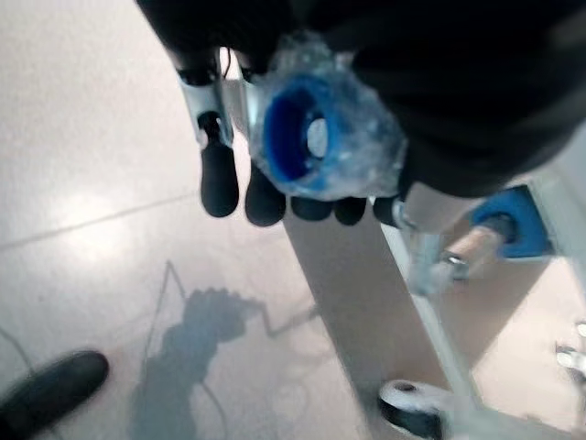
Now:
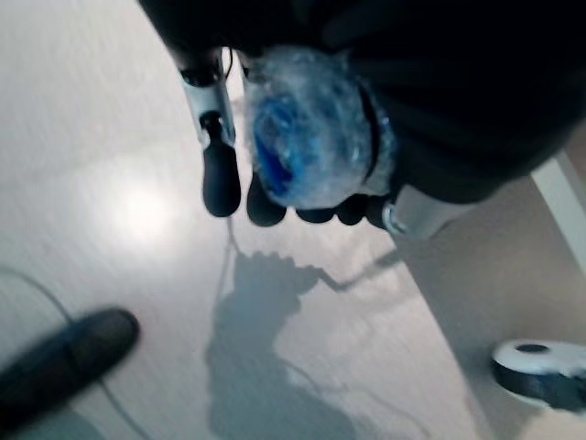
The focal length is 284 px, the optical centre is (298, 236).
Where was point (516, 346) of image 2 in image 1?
[395, 386]
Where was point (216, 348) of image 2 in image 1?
[167, 383]
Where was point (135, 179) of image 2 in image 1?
[118, 245]
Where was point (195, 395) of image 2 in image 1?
[147, 420]
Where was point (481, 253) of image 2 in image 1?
[379, 313]
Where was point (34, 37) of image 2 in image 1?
[46, 123]
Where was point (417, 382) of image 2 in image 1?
[321, 412]
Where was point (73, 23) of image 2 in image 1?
[81, 114]
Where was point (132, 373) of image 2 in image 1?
[98, 401]
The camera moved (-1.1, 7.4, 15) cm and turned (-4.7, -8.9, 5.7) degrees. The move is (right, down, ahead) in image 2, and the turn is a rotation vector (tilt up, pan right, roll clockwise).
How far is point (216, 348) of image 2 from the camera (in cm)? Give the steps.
Same point in image 1: (167, 383)
Lens distortion: small
With the camera's turn undone = (167, 383) rotated by (4.7, 8.9, -5.7) degrees = (234, 357)
Disparity in x = 234 - 216 = 18 px
Pixels from centre = 234 - 298 = -64 px
Depth = (focal length * move right - pixels from centre * move ahead) / disparity = (284 * (-1.1) - (-64) * 15) / 18 = (-312.4 - (-960)) / 18 = 647.6 / 18 = 36.0 cm
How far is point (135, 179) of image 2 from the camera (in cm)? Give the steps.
Same point in image 1: (118, 245)
Lens distortion: small
With the camera's turn undone = (118, 245) rotated by (4.7, 8.9, -5.7) degrees = (175, 236)
Disparity in y = 236 - 179 = 57 px
Pixels from centre = 236 - 236 = 0 px
Depth = (focal length * move down - pixels from centre * move ahead) / disparity = (284 * 7.4 - 0 * 15) / 57 = (2101.6 - 0) / 57 = 2101.6 / 57 = 36.9 cm
